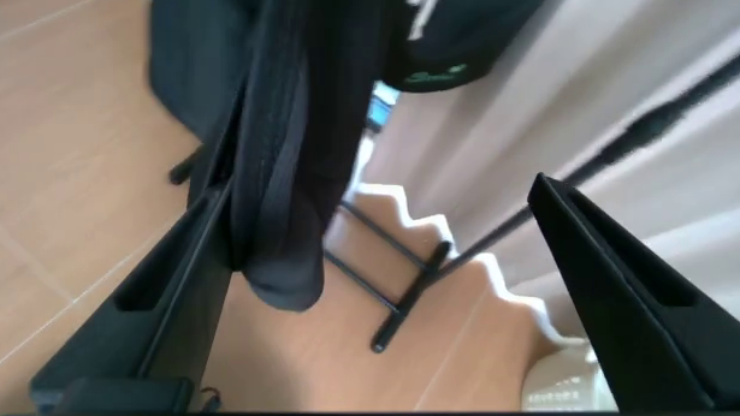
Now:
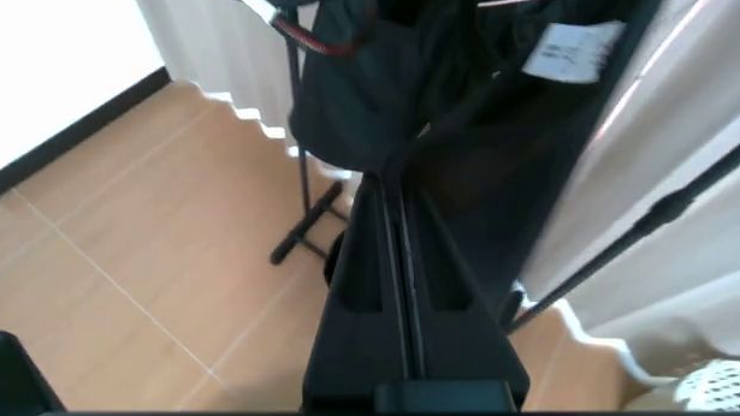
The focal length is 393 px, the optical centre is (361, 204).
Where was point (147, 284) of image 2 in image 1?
[0, 188]
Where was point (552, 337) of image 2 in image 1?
[475, 291]
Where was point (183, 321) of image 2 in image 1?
[46, 238]
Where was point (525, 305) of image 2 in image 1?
[451, 257]
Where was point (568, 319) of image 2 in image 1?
[492, 273]
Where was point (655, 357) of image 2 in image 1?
[567, 319]
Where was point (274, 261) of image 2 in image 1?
[174, 180]
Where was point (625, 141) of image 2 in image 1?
[594, 68]
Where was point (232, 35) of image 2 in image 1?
out of view
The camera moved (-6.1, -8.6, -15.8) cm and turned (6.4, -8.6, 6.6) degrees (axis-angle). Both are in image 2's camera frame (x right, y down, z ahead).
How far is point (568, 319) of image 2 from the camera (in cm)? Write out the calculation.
In image 1: (492, 273)
Lens distortion: small
Without the rotation = (492, 273) rotated by (-6.4, 8.6, -6.6) degrees = (577, 305)
Disparity in y = 305 − 319 = -14 px
Pixels from centre = 305 − 204 = 101 px
Depth = (focal length × move down − pixels from centre × move ahead) ÷ disparity = (393 × (-8.6) − 101 × (-15.8)) ÷ (-14) = (-3379.8 − (-1595.8)) ÷ (-14) = -1784 ÷ (-14) = 127.4 cm
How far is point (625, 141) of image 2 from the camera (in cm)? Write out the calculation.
In image 1: (594, 68)
Lens distortion: small
Without the rotation = (594, 68) rotated by (-6.4, 8.6, -6.6) degrees = (654, 73)
Disparity in y = 73 − 141 = -68 px
Pixels from centre = 73 − 204 = -131 px
Depth = (focal length × move down − pixels from centre × move ahead) ÷ disparity = (393 × (-8.6) − (-131) × (-15.8)) ÷ (-68) = (-3379.8 − 2069.8) ÷ (-68) = -5449.6 ÷ (-68) = 80.1 cm
